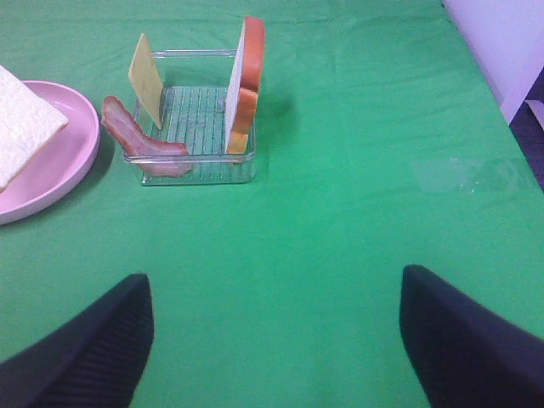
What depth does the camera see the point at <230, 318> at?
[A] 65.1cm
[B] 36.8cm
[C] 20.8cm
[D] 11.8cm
[B] 36.8cm
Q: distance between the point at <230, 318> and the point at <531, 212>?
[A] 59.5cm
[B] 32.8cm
[B] 32.8cm
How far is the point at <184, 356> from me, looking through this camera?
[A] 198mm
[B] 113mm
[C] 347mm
[C] 347mm
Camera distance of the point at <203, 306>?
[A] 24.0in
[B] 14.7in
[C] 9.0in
[B] 14.7in
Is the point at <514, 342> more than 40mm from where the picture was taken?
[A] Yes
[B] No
[A] Yes
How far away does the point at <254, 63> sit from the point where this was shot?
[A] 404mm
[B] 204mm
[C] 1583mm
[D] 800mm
[A] 404mm
